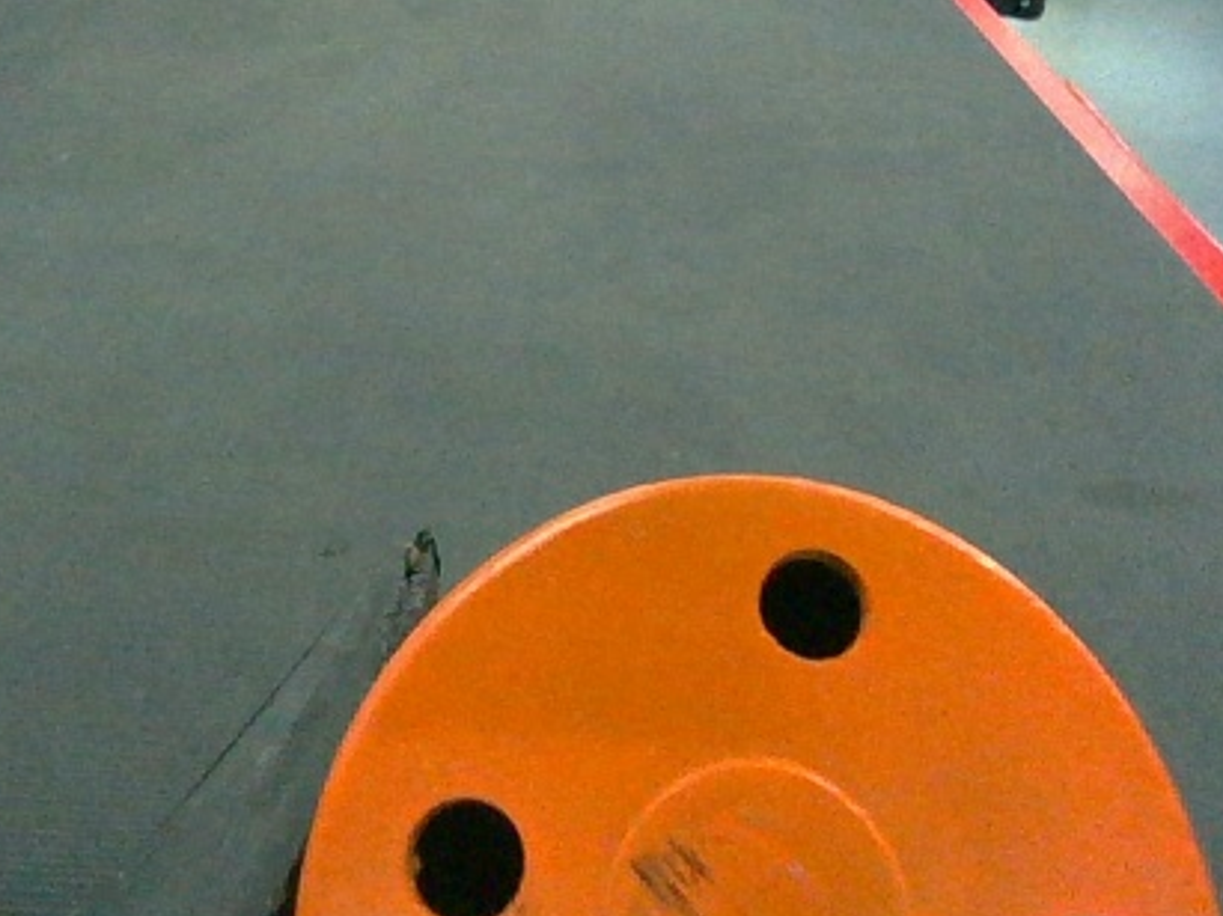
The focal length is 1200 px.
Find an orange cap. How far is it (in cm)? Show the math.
Position in the image: (763, 759)
Edge pixels: (346, 736), (1150, 736)
Size in the image = 1150 - 346 = 804 px
Physical size ≈ 4.3 cm
Distance = focal length × physical size / size in the image = 1200 × 4.3 / 804 = 6.4 cm
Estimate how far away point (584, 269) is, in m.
0.605
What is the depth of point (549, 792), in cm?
6.5
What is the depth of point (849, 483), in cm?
46.2
